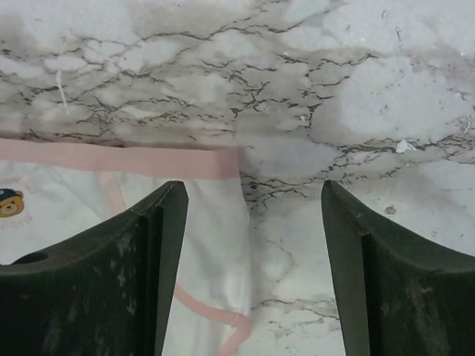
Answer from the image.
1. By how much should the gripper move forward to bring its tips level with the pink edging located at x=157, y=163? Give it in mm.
46
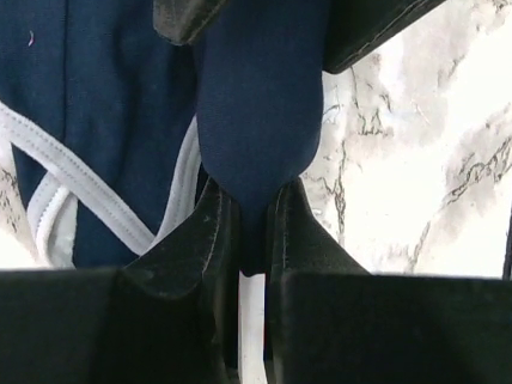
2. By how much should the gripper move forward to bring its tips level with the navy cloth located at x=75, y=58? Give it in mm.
18
